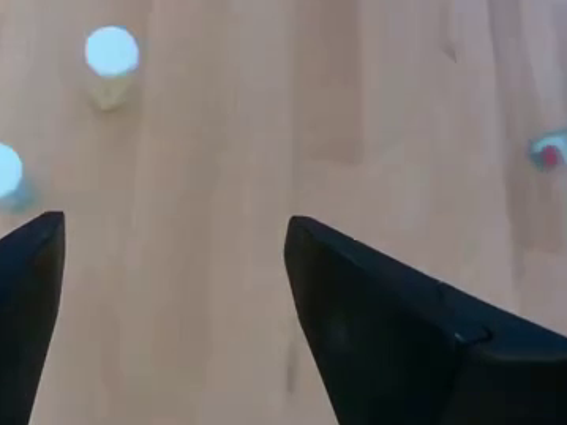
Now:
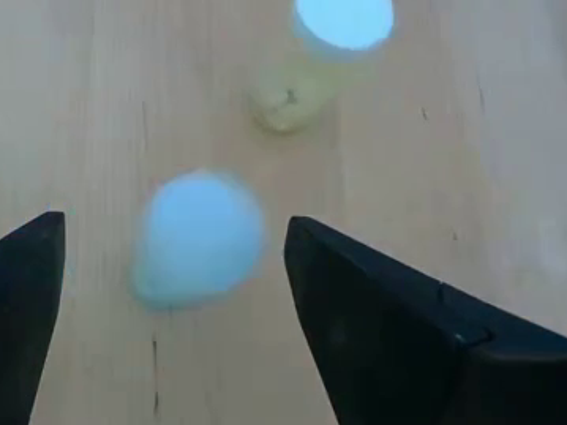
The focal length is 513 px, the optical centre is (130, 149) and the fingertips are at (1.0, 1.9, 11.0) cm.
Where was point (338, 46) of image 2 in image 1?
[101, 73]
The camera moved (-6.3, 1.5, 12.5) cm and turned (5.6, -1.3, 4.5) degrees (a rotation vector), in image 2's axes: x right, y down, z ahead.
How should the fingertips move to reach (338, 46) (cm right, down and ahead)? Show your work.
In image 1: (101, 73)
Lens distortion: small
Without the rotation = (101, 73) rotated by (-5.6, 1.3, -4.5) degrees = (109, 126)
Shift in x = 109 - 338 = -229 px
Pixels from centre = 109 - 130 = -21 px
Depth = (focal length × move right - pixels from centre × move ahead) / shift = (513 × (-6.3) - (-21) × 12.5) / (-229) = (-3231.9 - (-262.5)) / (-229) = -2969.4 / (-229) = 13.0 cm
Right of the camera = (x - centre x) × depth / focal length = (338 - 130) × 13.0 / 513 = 5.3 cm
Down from the camera = (y - centre y) × depth / focal length = (46 - 149) × 13.0 / 513 = -2.6 cm
From the fingertips = (right, down, depth) - fingertips = (5.3, -2.6, 13.0) - (1.0, 1.9, 11.0) = (4.3, -4.5, 2.0) cm
Between the fingers? no
